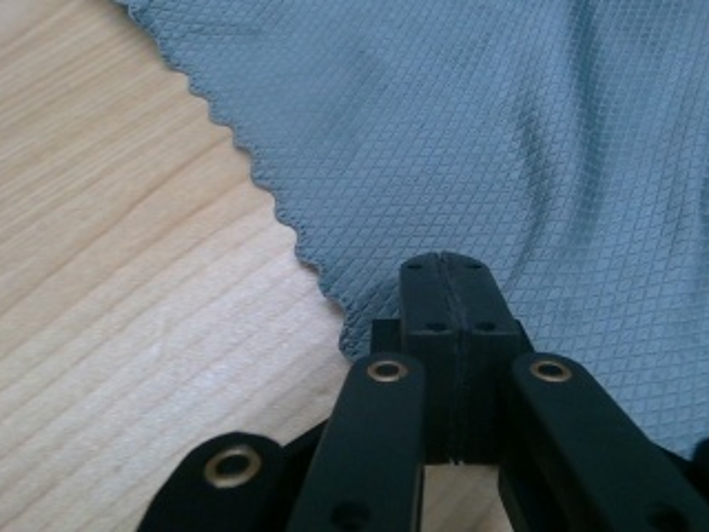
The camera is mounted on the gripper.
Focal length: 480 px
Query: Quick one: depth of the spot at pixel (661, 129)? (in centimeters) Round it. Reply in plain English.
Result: In camera coordinates, the spot at pixel (661, 129) has a depth of 13 centimeters.
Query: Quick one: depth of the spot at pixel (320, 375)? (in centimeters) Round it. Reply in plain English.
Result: In camera coordinates, the spot at pixel (320, 375) has a depth of 11 centimeters.
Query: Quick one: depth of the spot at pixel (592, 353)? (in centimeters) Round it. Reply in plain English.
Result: In camera coordinates, the spot at pixel (592, 353) has a depth of 9 centimeters.
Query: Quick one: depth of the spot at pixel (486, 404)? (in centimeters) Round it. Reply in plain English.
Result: In camera coordinates, the spot at pixel (486, 404) has a depth of 7 centimeters.
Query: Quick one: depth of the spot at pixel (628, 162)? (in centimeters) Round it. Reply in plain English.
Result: In camera coordinates, the spot at pixel (628, 162) has a depth of 12 centimeters.
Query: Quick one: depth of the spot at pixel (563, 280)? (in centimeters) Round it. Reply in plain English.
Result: In camera coordinates, the spot at pixel (563, 280) has a depth of 10 centimeters.
